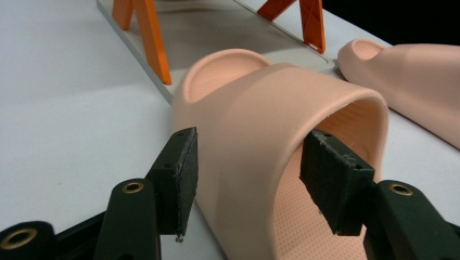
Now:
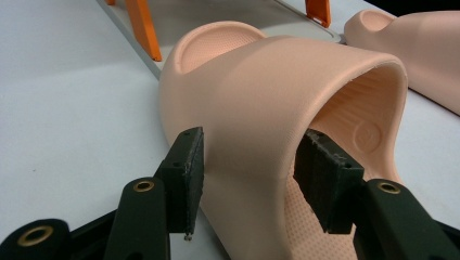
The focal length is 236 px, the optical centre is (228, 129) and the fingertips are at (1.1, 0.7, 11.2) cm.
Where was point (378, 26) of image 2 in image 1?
[368, 55]
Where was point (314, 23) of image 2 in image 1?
[310, 49]
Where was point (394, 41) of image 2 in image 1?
[383, 70]
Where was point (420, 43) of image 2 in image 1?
[406, 73]
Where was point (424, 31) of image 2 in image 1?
[409, 62]
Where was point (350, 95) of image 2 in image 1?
[337, 123]
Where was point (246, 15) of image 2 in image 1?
[249, 40]
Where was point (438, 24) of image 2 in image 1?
[421, 56]
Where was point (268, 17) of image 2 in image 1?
[269, 43]
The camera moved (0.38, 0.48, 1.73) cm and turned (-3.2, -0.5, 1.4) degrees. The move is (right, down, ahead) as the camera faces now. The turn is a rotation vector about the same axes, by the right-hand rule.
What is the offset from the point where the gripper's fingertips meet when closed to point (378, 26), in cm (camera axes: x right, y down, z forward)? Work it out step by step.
Match in image 1: (368, 55)
Lens distortion: small
Corrected for the turn = (368, 55) rotated by (3.2, 0.5, -1.4) degrees = (372, 36)
Parallax in y = 36 − 26 = 10 px
Pixels from centre = 36 − 129 = -93 px
Depth = (focal length × move down − pixels from centre × move ahead) ÷ parallax = (236 × 0.48 − (-93) × 1.73) ÷ 10 = (113.28 − (-160.89)) ÷ 10 = 274.17 ÷ 10 = 27.4 cm
Right of the camera ≈ 17.6 cm
Down from the camera ≈ -12.1 cm
Offset = (right, down, depth) − fingertips = (17.6, -12.1, 27.4) − (1.1, 0.7, 11.2) = (16.5, -12.8, 16.2) cm
Is that point where the fingertips would close? no
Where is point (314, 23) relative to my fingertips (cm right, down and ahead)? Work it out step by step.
Match in image 1: (310, 49)
Lens distortion: small
Corrected for the turn = (310, 49) rotated by (3.2, 0.5, -1.4) degrees = (312, 32)
Parallax in y = 32 − 23 = 9 px, too small to triangulate
Depth ≈ 30.5 cm
Right of the camera ≈ 11.1 cm
Down from the camera ≈ -13.9 cm
Offset = (right, down, depth) − fingertips = (11.1, -13.9, 30.5) − (1.1, 0.7, 11.2) = (10.0, -14.6, 19.3) cm
Is that point where the fingertips would close? no
